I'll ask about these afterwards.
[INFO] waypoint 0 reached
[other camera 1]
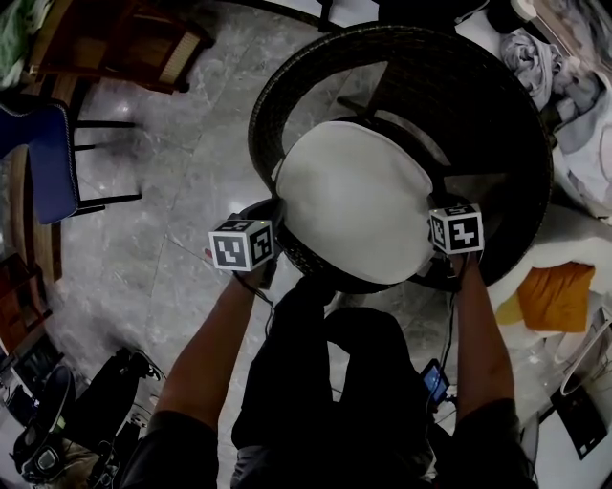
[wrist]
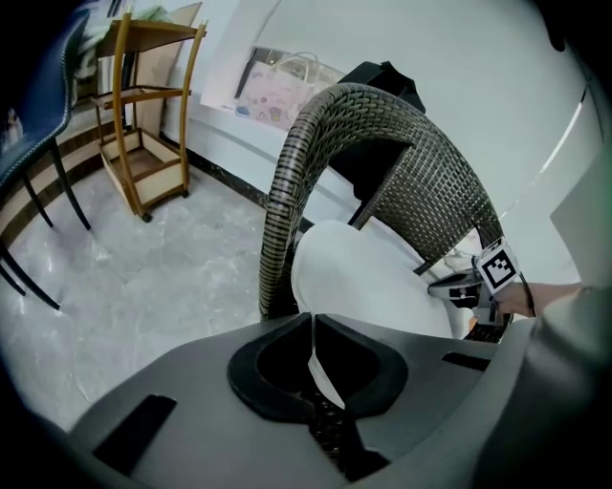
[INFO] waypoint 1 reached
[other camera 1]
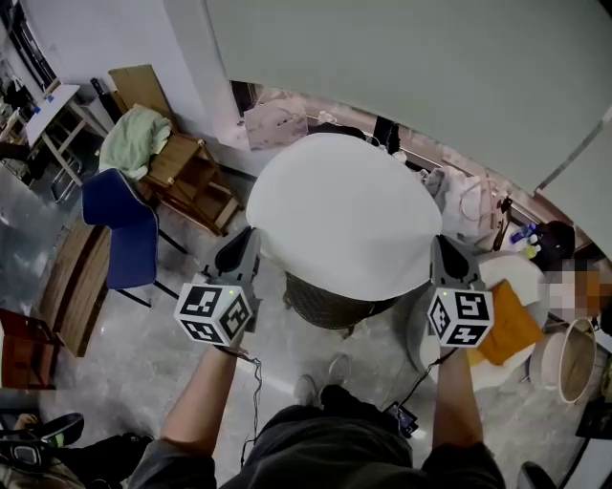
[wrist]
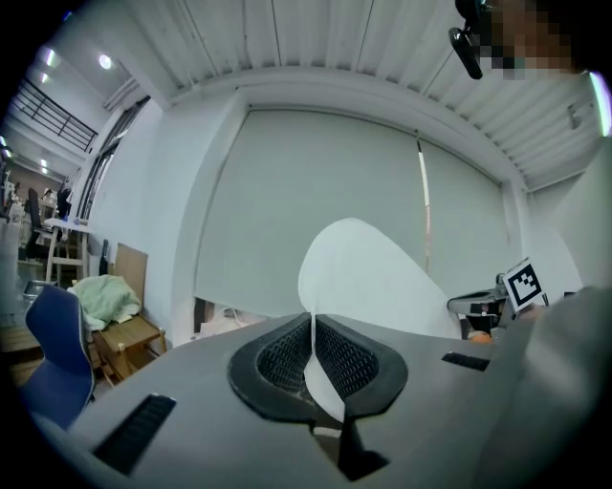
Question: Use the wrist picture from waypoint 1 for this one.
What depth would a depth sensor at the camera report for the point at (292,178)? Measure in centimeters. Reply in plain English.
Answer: Relative to the camera, the point at (292,178) sits at a depth of 99.7 centimetres.

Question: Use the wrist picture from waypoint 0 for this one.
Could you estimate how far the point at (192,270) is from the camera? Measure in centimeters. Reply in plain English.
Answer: The camera depth at the point at (192,270) is 43.0 centimetres.

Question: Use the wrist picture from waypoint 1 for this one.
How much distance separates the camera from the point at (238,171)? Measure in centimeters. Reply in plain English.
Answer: The depth of the point at (238,171) is 100.3 centimetres.

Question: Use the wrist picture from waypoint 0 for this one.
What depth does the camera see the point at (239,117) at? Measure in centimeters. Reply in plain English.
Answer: Along the camera's viewing axis, the point at (239,117) is 47.7 centimetres out.

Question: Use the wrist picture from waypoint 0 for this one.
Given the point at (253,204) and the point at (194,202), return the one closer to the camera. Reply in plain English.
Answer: Looking at the point at (253,204) and the point at (194,202), what sits nearer the lens is the point at (194,202).

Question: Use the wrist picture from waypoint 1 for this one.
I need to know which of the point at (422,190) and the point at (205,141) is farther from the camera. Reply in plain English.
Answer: For the point at (422,190) versus the point at (205,141), the deeper object is the point at (422,190).

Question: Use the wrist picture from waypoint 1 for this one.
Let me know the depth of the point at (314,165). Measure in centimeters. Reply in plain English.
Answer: The camera is separated from the point at (314,165) by 101.3 centimetres.

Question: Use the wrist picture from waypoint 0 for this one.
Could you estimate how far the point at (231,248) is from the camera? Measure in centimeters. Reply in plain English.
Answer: In camera coordinates, the point at (231,248) has a depth of 55.3 centimetres.

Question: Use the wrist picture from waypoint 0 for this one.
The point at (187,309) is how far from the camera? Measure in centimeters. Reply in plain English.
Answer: The camera is separated from the point at (187,309) by 36.1 centimetres.

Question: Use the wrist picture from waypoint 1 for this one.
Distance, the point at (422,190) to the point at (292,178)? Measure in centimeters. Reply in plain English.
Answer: The estimated distance from the point at (292,178) to the point at (422,190) is 107.0 centimetres.

